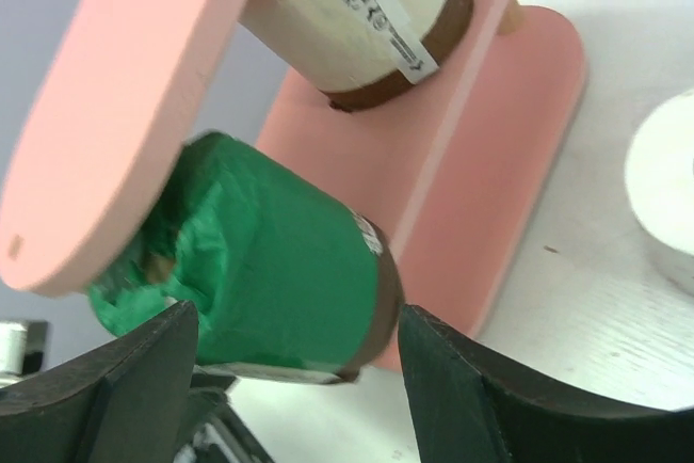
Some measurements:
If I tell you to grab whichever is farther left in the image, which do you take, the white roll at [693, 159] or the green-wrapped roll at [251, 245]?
the green-wrapped roll
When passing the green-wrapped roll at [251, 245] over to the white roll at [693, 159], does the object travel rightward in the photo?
yes
